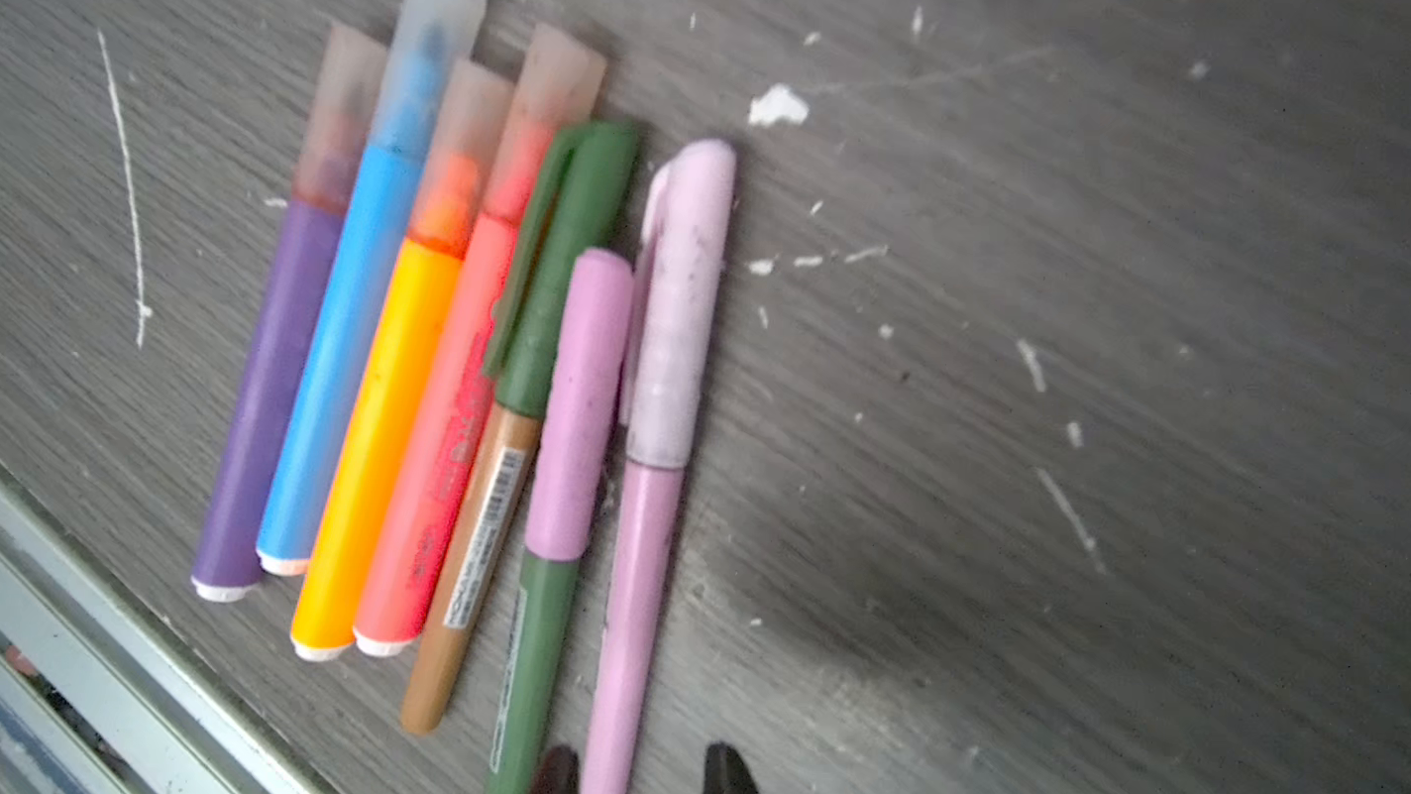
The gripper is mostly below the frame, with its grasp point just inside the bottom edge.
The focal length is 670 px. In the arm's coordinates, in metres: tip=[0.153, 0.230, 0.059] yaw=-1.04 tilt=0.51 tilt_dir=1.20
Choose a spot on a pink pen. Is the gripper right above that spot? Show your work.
Pink pen: pixel (643, 601)
Spot straight below the gripper: (737, 640)
Offset right in the picture ≈ -0.017 m
Offset up in the picture ≈ 0.010 m
Picture right, in the arm's axes = (cos(yaw), sin(yaw)) = (cos(-1.04), sin(-1.04)) = (0.506, -0.862)
Picture up, in the arm's axes = (-sin(yaw), cos(yaw)) = (0.862, 0.506)
Move = offset right × picture right + offset up × picture up = -0.017 × (0.506, -0.862) + 0.010 × (0.862, 0.506) = (0.000, 0.020) m
Target = tip + move = (0.153, 0.230) + (0.000, 0.020) = (0.153, 0.250) m
Distance to move = √(0.000² + 0.020²) = 0.02000 m
Lined up (within 0.02 m)? 0.02000 ≥ 0.02, so no
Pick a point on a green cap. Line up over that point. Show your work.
Green cap: pixel (571, 259)
Spot straight below the gripper: (737, 640)
Offset right in the picture ≈ -0.031 m
Offset up in the picture ≈ 0.073 m
Picture right, in the arm's axes = (cos(yaw), sin(yaw)) = (cos(-1.04), sin(-1.04)) = (0.506, -0.862)
Picture up, in the arm's axes = (-sin(yaw), cos(yaw)) = (0.862, 0.506)
Move = offset right × picture right + offset up × picture up = -0.031 × (0.506, -0.862) + 0.073 × (0.862, 0.506) = (0.047, 0.064) m
Target = tip + move = (0.153, 0.230) + (0.047, 0.064) = (0.200, 0.294) m
Distance to move = √(0.047² + 0.064²) = 0.079 m
Lined up before the move (within 0.02 m)? 0.079 ≥ 0.02, so no
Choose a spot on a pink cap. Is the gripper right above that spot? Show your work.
Pink cap: pixel (582, 404)
Spot straight below the gripper: (737, 640)
Offset right in the picture ≈ -0.027 m
Offset up in the picture ≈ 0.047 m
Picture right, in the arm's axes = (cos(yaw), sin(yaw)) = (cos(-1.04), sin(-1.04)) = (0.506, -0.862)
Picture up, in the arm's axes = (-sin(yaw), cos(yaw)) = (0.862, 0.506)
Move = offset right × picture right + offset up × picture up = -0.027 × (0.506, -0.862) + 0.047 × (0.862, 0.506) = (0.027, 0.047) m
Target = tip + move = (0.153, 0.230) + (0.027, 0.047) = (0.180, 0.277) m
Distance to move = √(0.027² + 0.047²) = 0.054 m
Lined up (within 0.02 m)? 0.054 ≥ 0.02, so no
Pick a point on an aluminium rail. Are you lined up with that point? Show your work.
Aluminium rail: pixel (74, 622)
Spot straight below the gripper: (737, 640)
Offset right in the picture ≈ -0.204 m
Offset up in the picture ≈ -0.022 m (as if seen from straight overhead; perspective puts the point's pixel above the landing spot)
Picture right, in the arm's axes = (cos(yaw), sin(yaw)) = (cos(-1.04), sin(-1.04)) = (0.506, -0.862)
Picture up, in the arm's axes = (-sin(yaw), cos(yaw)) = (0.862, 0.506)
Move = offset right × picture right + offset up × picture up = -0.204 × (0.506, -0.862) + (-0.022) × (0.862, 0.506) = (-0.122, 0.165) m
Target = tip + move = (0.153, 0.230) + (-0.122, 0.165) = (0.031, 0.395) m
Distance to move = √((-0.122)² + 0.165²) = 0.205 m
Lined up (within 0.02 m)? 0.205 ≥ 0.02, so no
